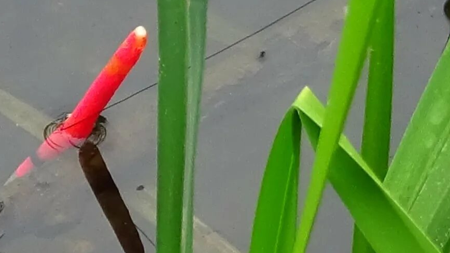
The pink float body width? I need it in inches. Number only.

0.5

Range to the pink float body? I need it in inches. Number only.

28.3

